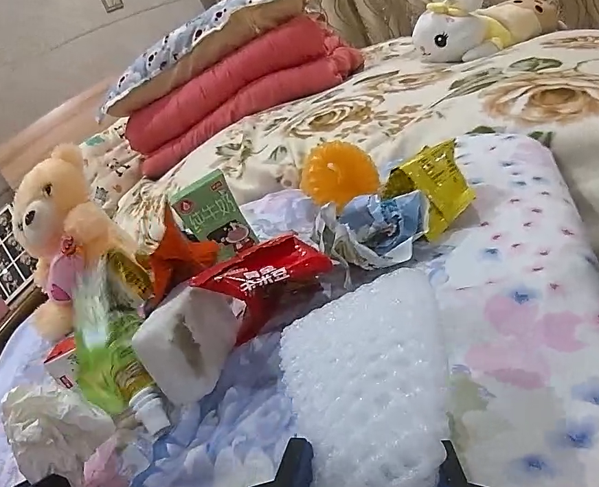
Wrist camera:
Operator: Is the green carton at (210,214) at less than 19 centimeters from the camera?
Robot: No.
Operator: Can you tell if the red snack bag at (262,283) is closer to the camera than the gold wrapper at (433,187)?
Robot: Yes.
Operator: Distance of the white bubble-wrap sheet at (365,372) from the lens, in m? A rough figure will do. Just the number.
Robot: 0.12
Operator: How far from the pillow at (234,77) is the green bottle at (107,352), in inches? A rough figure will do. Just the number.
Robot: 33
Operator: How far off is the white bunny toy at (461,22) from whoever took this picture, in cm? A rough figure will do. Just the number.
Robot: 68
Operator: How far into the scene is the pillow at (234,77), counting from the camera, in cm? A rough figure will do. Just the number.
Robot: 93
